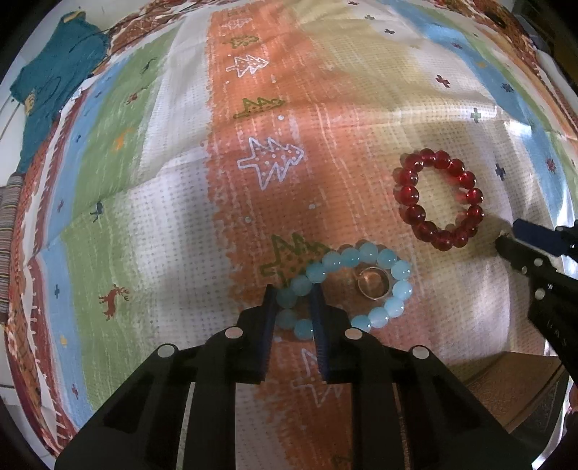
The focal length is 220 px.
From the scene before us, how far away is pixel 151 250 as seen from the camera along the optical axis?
4.94 inches

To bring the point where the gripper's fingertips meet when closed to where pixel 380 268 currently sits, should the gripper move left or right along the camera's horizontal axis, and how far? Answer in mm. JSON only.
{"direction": "right", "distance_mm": 50}

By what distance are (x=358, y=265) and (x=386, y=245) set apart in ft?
0.07

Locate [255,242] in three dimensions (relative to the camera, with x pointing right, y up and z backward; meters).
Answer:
(-0.021, -0.002, -0.127)

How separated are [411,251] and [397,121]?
0.10m

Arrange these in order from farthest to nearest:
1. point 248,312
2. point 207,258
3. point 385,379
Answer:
point 207,258 → point 248,312 → point 385,379

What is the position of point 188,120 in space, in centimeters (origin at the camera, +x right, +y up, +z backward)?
(-9.0, 10.2, -15.6)

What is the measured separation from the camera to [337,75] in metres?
0.15

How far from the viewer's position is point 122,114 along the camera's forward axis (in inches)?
6.76

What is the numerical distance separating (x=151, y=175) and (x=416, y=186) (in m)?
0.18

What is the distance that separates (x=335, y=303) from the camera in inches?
4.64

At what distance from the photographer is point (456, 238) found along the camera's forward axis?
11.5 centimetres

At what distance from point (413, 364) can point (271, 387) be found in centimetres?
7.9

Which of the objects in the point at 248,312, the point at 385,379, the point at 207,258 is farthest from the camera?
the point at 207,258

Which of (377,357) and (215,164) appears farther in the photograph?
(215,164)

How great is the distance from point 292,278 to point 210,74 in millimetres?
211

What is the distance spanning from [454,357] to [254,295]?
13.7 centimetres

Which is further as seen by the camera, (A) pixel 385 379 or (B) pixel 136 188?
(B) pixel 136 188

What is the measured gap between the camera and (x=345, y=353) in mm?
70

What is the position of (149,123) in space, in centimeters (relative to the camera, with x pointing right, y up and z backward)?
(-13.8, 11.1, -15.9)

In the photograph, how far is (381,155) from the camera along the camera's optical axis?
0.14 metres

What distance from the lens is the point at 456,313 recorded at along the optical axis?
4.26 inches

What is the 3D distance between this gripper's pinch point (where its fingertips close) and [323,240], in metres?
0.04

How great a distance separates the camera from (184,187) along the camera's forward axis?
0.427 feet

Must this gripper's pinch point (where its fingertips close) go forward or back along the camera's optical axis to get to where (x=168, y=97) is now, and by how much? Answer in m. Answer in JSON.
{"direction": "forward", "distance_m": 0.036}

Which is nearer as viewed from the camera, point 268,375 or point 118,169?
point 268,375

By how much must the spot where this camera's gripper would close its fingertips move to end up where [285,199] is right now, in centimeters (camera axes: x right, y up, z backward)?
(-0.4, 5.8, -0.2)
